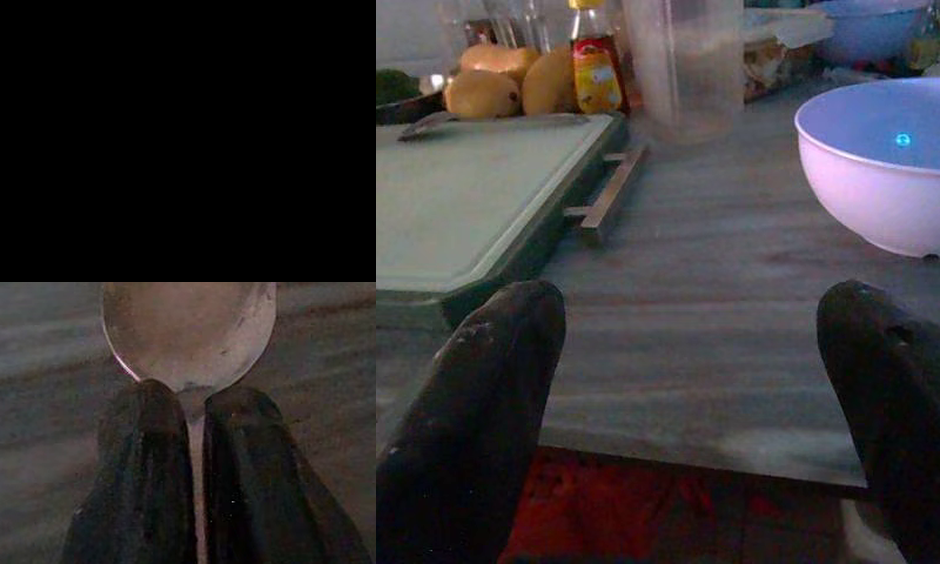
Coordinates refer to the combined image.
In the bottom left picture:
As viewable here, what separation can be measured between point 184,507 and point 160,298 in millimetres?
71

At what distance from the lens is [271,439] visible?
0.252ft

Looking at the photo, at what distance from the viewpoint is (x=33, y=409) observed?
0.19m

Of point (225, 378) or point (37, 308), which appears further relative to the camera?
point (37, 308)

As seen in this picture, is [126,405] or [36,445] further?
[36,445]

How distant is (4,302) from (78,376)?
0.267 ft

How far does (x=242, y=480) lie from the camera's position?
71mm

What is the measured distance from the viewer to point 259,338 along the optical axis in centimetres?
12.2

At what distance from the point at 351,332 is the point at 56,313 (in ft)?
0.47

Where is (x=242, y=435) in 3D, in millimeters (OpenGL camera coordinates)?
(8, -2, -78)

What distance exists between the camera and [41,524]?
0.492 feet

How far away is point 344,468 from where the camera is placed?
0.17 metres

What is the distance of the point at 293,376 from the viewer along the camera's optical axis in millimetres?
209

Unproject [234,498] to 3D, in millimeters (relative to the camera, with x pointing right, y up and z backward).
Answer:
(6, -10, -72)

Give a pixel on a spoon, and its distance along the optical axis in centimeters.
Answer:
(186, 284), 12.3 centimeters

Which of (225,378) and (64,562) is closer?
(64,562)

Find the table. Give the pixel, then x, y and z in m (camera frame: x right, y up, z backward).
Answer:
(4, 324), at (-0.090, 0.048, -0.234)

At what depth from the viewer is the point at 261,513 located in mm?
66
